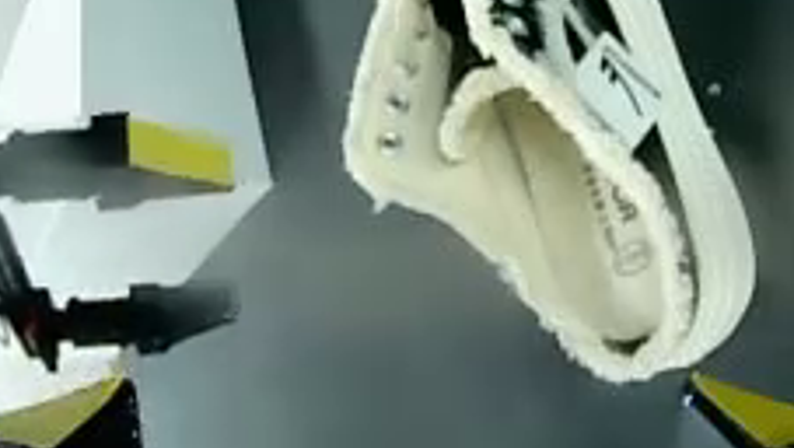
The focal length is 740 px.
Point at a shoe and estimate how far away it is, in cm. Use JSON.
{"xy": [484, 145], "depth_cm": 27.6}
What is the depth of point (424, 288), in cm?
38.7
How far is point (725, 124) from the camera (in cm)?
27.0
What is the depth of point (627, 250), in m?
0.27
